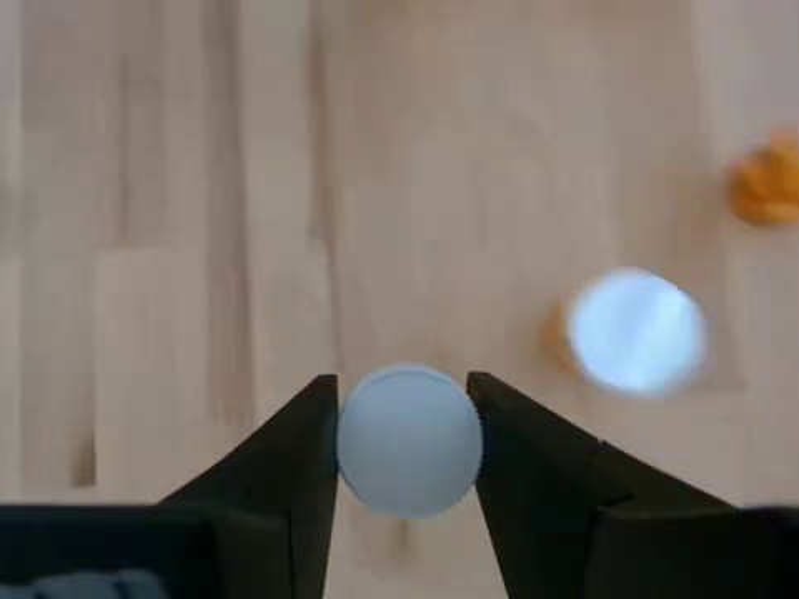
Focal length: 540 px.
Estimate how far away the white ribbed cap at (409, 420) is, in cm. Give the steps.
Actual size ≈ 2.6 cm
Edge pixels: (409, 365), (409, 518)
Apparent size = 518 - 365 = 153 px
Distance from the camera = focal length · actual size / apparent size = 540 · 2.6 / 153 = 9.2 cm
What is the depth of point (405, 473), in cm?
9.2
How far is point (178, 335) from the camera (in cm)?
29.4
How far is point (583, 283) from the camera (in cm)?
26.3
